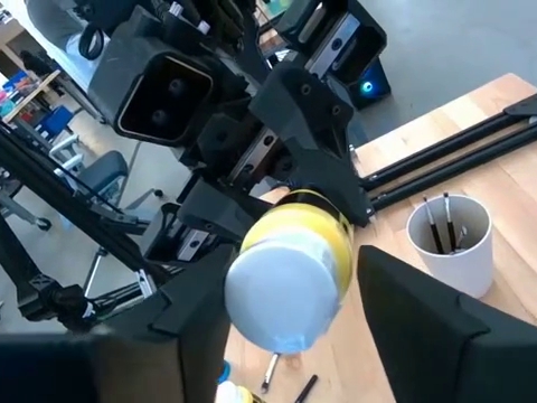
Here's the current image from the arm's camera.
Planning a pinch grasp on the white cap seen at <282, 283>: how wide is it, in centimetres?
2.6 centimetres
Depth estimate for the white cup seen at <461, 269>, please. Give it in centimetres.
38.9 centimetres
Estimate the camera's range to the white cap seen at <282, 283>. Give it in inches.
3.2 inches
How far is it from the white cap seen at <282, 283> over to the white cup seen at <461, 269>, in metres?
0.375 metres
